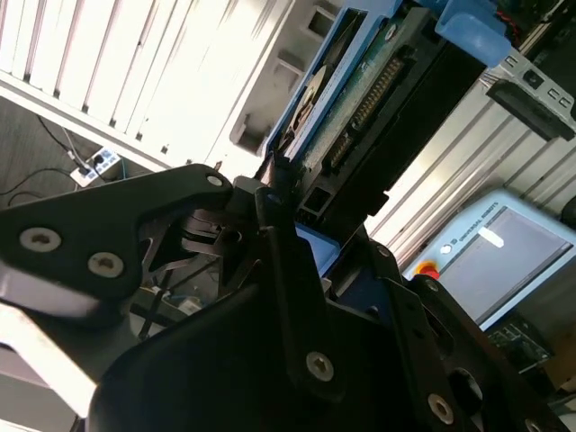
<question>How far into the scene is pixel (x=97, y=115), counting from the camera?</question>
<answer>50.8 cm.</answer>
<question>How far off is pixel (x=378, y=262) from whoever took this picture?</question>
<answer>12.0 cm.</answer>
<question>Need to know the nearer one: pixel (x=103, y=172) or pixel (x=553, y=243).</question>
<answer>Pixel (x=553, y=243).</answer>
<question>Straight-line distance, pixel (x=97, y=115) to pixel (x=341, y=212)?</question>
<answer>50.0 cm.</answer>
<question>Camera distance of pixel (x=341, y=212)?</question>
<answer>12.6 cm.</answer>
<question>How far away does pixel (x=560, y=394) sit from the point where this was shot?</question>
<answer>187.3 cm.</answer>
<question>Pixel (x=33, y=193) is how far from the camera?</question>
<answer>154.0 cm.</answer>
